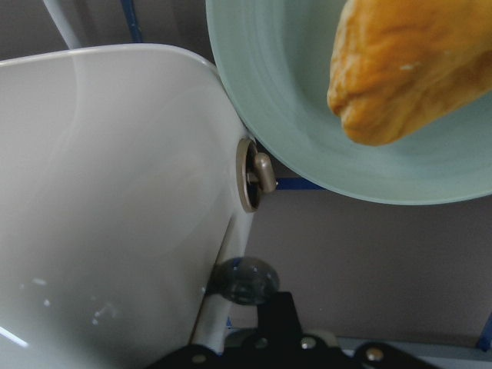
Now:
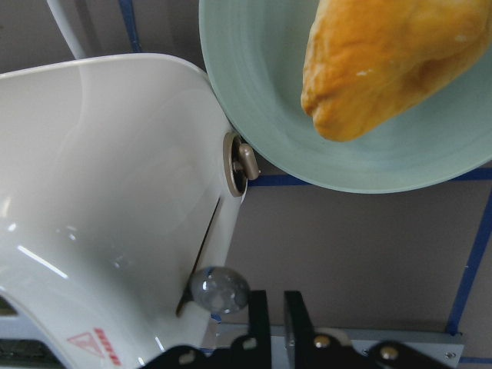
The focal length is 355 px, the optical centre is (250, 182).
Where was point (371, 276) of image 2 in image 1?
[398, 289]
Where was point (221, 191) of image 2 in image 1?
[233, 207]
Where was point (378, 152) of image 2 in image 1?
[415, 157]
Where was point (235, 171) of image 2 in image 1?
[249, 183]
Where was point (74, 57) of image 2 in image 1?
[68, 46]
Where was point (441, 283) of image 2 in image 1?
[477, 299]
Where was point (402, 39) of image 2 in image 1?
[462, 24]
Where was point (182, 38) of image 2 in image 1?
[188, 24]
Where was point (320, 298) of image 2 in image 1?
[339, 310]
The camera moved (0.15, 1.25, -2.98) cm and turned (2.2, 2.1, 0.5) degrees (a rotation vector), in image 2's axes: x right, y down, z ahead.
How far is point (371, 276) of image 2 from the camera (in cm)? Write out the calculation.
Same point in image 1: (398, 289)
Lens distortion: small
With the camera's turn undone = (398, 289) rotated by (-2.2, -2.1, -0.5) degrees = (386, 301)
Parallax in y = 301 - 276 = 25 px
Pixels from centre = 301 - 182 = 119 px
Depth = (focal length × move down - pixels from centre × move ahead) / parallax = (355 × 1.25 - 119 × (-2.98)) / 25 = (443.75 - (-354.62)) / 25 = 798.37 / 25 = 31.9 cm
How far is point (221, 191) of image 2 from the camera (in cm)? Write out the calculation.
Same point in image 1: (233, 207)
Lens distortion: small
With the camera's turn undone = (233, 207) rotated by (-2.2, -2.1, -0.5) degrees = (220, 221)
Parallax in y = 221 - 191 = 30 px
Pixels from centre = 221 - 182 = 39 px
Depth = (focal length × move down - pixels from centre × move ahead) / parallax = (355 × 1.25 - 39 × (-2.98)) / 30 = (443.75 - (-116.22)) / 30 = 559.97 / 30 = 18.7 cm
